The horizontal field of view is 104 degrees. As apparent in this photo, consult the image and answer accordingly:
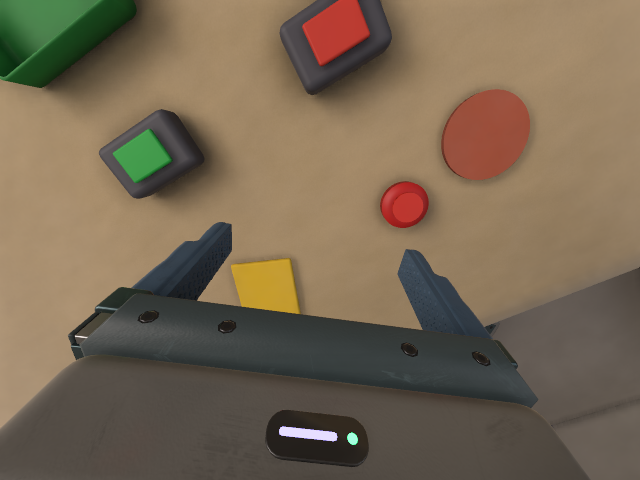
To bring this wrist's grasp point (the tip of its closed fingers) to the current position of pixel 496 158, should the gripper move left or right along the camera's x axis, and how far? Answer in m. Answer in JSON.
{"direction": "right", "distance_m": 0.196}

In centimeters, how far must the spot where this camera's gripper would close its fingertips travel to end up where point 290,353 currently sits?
10.3

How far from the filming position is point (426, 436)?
50 millimetres

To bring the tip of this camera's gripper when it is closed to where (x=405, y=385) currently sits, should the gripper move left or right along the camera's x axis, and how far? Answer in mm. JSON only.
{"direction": "right", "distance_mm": 22}

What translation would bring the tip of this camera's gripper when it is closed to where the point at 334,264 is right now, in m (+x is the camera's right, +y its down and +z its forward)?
(0.020, 0.026, 0.167)

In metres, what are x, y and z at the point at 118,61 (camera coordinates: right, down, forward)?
(-0.204, -0.181, 0.254)

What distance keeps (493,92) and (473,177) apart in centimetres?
8.4

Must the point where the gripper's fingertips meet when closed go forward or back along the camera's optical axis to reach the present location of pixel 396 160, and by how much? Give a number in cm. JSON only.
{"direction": "forward", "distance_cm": 12.1}

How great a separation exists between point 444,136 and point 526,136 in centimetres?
8.8

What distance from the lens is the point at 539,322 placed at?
1.198 metres

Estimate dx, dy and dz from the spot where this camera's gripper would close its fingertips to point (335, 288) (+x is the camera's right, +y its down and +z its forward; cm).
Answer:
(2.3, 6.0, 17.9)

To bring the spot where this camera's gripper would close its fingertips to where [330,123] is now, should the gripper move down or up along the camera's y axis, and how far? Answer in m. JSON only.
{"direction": "up", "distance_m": 0.133}

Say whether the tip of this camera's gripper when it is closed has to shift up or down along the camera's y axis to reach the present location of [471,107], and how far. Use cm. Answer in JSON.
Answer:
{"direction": "up", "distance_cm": 14.4}

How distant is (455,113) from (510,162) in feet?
0.280

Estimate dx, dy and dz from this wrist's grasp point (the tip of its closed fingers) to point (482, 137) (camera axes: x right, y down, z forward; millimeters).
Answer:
(176, -117, 106)

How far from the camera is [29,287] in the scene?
13.67 inches

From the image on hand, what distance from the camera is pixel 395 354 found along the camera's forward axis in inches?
2.66

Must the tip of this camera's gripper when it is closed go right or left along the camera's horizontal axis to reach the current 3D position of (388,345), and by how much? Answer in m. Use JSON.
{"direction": "right", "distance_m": 0.020}

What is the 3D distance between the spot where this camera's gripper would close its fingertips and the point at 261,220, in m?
0.166

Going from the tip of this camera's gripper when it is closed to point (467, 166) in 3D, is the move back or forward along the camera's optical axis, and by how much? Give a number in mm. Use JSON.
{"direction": "forward", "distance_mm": 117}
